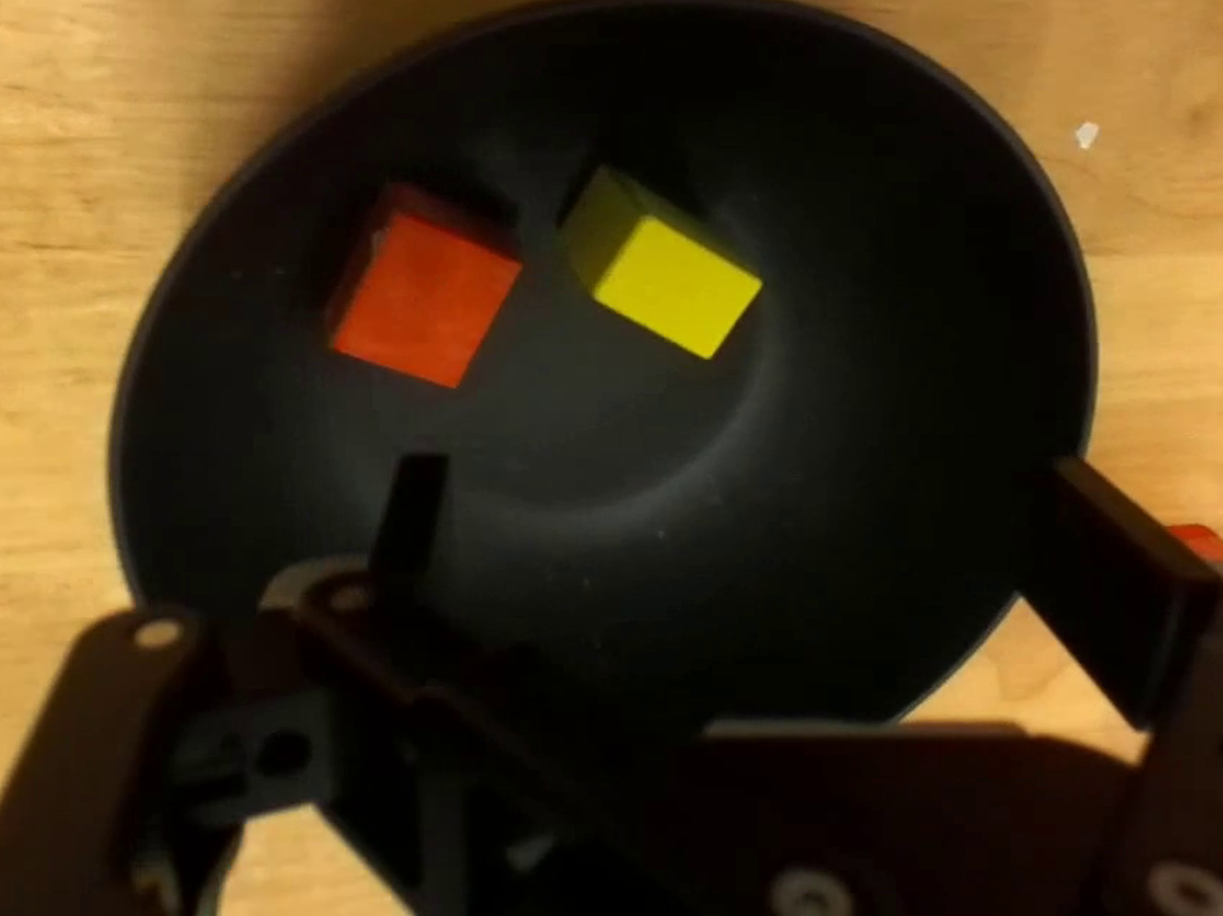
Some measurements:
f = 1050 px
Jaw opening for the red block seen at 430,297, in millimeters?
27 mm
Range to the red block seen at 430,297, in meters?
0.202 m
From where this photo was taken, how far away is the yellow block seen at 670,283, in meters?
0.193 m
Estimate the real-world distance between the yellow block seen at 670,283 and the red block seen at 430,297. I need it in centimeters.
4.6 cm
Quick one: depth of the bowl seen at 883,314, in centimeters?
21.7 cm
